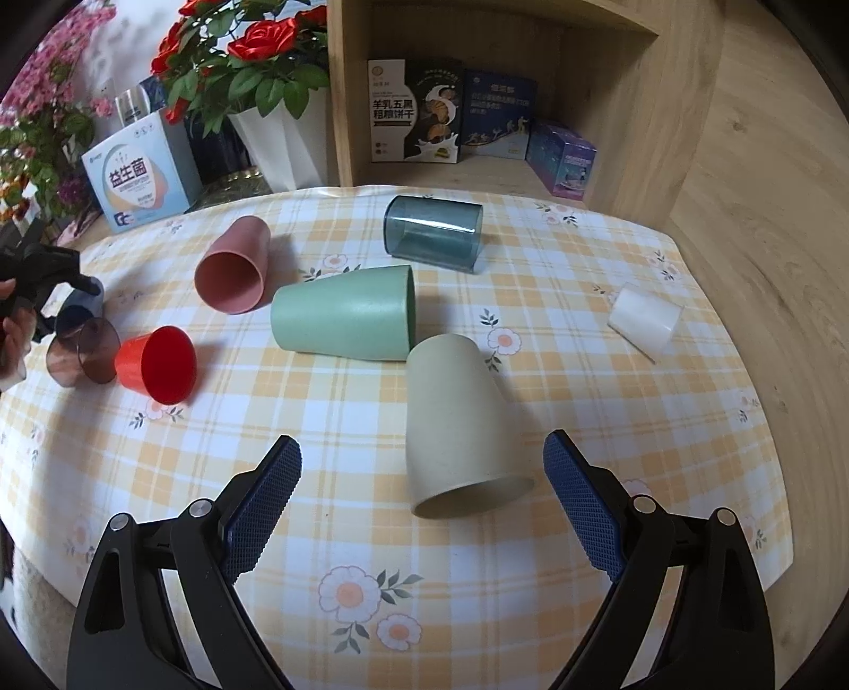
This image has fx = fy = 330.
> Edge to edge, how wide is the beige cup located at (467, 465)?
It's about 2 inches across.
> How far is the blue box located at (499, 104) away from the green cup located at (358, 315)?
Roughly 24 inches.
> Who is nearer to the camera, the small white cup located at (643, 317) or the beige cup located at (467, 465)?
The beige cup is nearer the lens.
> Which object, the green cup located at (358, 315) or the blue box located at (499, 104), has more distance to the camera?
The blue box.
